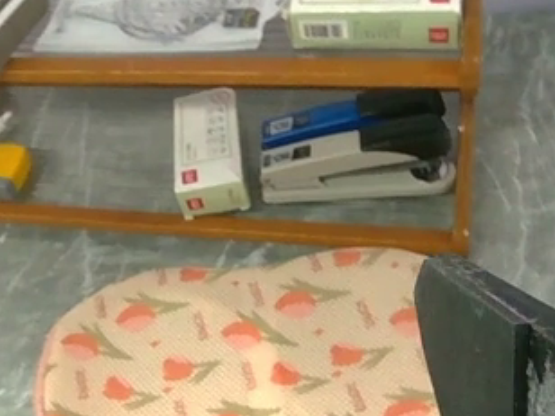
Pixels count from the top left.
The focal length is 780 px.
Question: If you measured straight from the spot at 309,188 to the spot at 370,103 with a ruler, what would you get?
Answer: 0.082 metres

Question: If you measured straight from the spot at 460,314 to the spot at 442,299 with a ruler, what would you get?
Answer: 0.010 metres

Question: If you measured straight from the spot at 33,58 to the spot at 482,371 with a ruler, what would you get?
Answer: 0.517 metres

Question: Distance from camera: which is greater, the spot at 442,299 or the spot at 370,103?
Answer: the spot at 370,103

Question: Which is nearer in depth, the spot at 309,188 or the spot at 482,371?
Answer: the spot at 482,371

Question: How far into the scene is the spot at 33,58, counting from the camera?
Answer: 0.567 metres

